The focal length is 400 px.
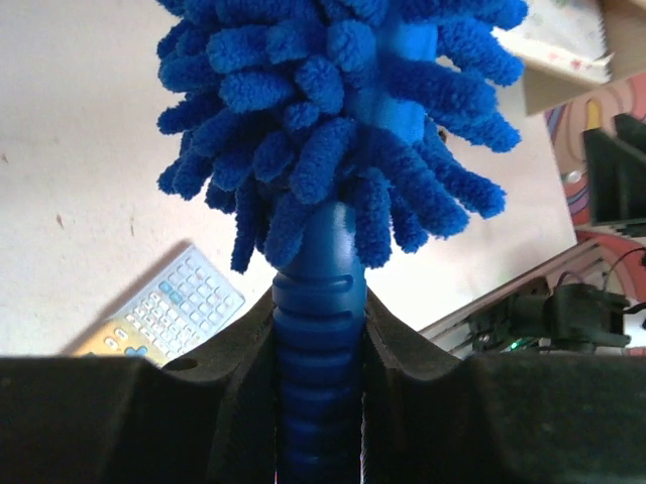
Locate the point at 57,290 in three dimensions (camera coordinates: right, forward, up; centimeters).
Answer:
(-22.2, 32.8, -4.1)

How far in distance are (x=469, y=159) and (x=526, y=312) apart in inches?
9.53

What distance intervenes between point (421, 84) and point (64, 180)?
35.7 centimetres

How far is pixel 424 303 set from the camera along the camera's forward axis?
531mm

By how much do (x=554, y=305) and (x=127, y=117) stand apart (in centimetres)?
56.1

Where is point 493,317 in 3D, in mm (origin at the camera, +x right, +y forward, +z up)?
(252, 586, -112)

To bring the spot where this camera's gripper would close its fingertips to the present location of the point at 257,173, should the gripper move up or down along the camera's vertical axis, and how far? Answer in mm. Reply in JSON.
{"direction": "up", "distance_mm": 32}

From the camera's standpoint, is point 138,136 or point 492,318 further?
point 492,318

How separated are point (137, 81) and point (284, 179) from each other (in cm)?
36.1

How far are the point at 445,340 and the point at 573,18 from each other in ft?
1.546

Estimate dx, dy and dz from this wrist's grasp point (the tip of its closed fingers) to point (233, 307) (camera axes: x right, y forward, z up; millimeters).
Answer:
(-86, 237, -46)

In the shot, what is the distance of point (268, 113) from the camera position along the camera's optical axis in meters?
0.088

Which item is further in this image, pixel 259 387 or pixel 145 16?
pixel 145 16

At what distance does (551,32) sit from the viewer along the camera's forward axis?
1.654 ft

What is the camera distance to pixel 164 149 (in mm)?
383

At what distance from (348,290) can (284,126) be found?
0.042m

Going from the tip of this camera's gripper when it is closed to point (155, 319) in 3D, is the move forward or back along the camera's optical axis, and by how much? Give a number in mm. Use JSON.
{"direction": "forward", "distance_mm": 200}

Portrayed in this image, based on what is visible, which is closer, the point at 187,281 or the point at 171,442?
the point at 171,442

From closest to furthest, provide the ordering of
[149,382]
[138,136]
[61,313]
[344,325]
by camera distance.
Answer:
[149,382] → [344,325] → [61,313] → [138,136]

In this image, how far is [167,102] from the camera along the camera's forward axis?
1.278 ft

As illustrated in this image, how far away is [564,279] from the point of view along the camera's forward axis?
703 millimetres

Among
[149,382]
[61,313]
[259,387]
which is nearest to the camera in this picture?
[149,382]

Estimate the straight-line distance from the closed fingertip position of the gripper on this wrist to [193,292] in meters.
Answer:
0.250

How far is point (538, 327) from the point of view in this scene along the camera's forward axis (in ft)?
1.838

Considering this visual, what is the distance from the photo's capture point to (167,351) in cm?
35.1

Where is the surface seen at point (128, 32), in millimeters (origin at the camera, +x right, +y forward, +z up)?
(-187, 378, 201)

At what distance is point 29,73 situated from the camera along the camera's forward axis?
33.4 cm
